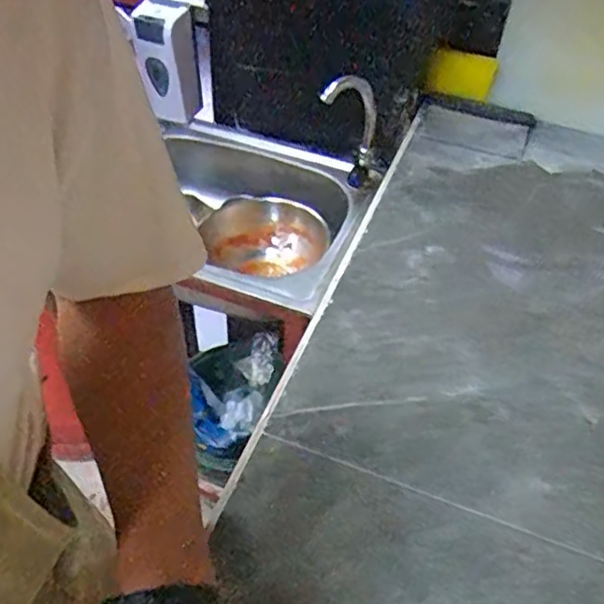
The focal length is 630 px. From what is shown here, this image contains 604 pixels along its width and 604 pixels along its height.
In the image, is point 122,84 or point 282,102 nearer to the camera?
point 122,84

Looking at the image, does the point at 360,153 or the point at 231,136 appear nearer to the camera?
the point at 360,153

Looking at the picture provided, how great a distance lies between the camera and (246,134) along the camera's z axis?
1082mm

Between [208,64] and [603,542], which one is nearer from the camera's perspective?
[603,542]

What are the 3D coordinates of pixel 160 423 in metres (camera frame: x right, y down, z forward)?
(-0.105, 0.090, 0.467)

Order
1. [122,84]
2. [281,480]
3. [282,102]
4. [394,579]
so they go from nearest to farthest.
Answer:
[122,84] < [394,579] < [281,480] < [282,102]

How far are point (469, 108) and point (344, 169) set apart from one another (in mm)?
214

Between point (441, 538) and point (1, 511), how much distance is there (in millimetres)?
367

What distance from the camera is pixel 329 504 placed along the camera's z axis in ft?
1.79

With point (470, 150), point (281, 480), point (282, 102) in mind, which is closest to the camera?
point (281, 480)

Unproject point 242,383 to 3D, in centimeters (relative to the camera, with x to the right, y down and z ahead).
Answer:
(-13.4, 18.4, 142.2)

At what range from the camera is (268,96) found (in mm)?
1058

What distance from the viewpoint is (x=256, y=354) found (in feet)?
4.60

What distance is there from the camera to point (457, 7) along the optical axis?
2.976 ft

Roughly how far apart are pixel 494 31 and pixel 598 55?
0.16 meters

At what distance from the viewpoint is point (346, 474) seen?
1.854 feet

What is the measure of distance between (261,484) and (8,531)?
11.19 inches

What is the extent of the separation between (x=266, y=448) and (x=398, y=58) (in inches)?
25.34

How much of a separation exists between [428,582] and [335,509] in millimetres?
95

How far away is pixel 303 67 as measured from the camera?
39.11 inches

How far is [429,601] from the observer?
0.50 m

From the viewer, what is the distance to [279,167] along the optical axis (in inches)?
41.76

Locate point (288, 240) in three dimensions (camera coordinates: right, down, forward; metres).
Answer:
(-0.023, -0.104, 1.070)
